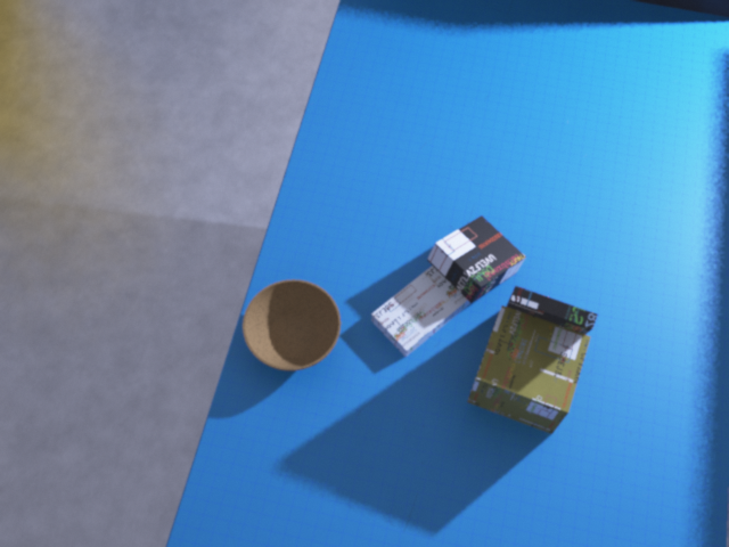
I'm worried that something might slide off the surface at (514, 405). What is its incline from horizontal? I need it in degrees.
90 degrees
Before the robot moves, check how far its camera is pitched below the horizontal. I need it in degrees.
64 degrees
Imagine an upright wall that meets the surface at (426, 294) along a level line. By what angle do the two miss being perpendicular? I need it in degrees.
0 degrees
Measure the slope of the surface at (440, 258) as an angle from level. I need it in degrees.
71 degrees
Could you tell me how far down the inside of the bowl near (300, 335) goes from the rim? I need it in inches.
1.4 inches
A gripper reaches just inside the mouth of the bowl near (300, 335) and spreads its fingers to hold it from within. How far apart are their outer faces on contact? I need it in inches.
4.1 inches
